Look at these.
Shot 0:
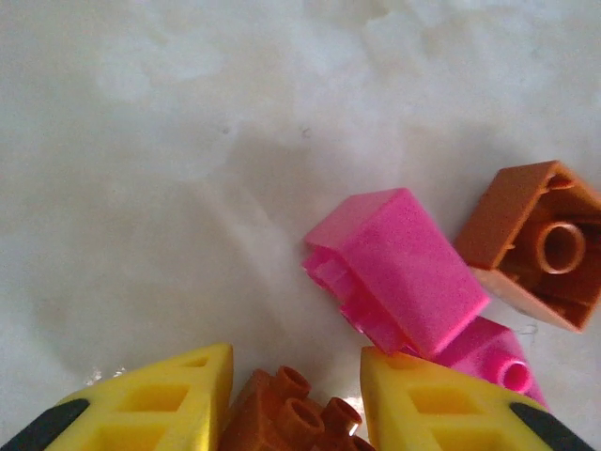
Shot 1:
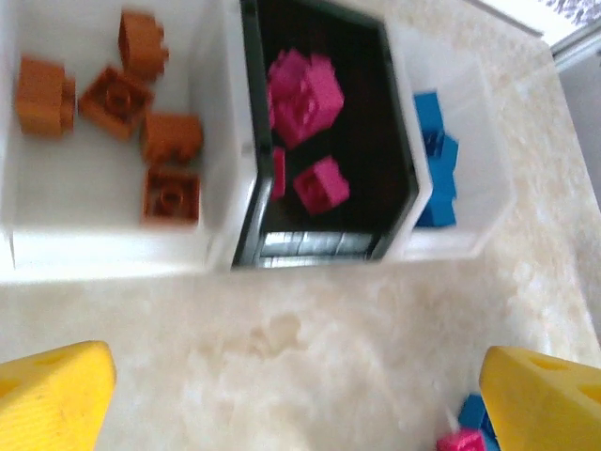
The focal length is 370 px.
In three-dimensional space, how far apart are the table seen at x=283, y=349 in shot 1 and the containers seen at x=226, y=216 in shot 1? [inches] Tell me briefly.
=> I'd say 4.4 in.
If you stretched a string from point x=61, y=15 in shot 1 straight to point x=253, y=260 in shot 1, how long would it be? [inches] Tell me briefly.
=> roughly 7.7 in
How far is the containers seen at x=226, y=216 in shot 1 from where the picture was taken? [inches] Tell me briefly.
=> Maybe 7.9 in.
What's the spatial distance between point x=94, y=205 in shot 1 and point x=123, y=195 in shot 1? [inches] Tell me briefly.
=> Roughly 0.7 in in a straight line.
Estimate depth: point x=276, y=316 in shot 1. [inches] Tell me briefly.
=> Close to 10.3 in.
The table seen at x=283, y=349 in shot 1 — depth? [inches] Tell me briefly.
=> Estimated at 10.1 in.
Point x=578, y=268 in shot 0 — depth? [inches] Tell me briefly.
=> 3.8 in or so.
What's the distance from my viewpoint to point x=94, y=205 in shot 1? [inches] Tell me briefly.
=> Point x=94, y=205 in shot 1 sits about 8.6 in away.
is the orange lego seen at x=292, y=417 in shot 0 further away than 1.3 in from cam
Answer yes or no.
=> Yes.
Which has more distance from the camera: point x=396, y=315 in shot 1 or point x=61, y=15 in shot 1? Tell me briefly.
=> The farther one is point x=396, y=315 in shot 1.
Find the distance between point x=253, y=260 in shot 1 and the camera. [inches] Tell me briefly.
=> Its depth is about 8.8 in.
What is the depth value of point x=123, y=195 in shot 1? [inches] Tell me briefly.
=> Maybe 9.0 in.
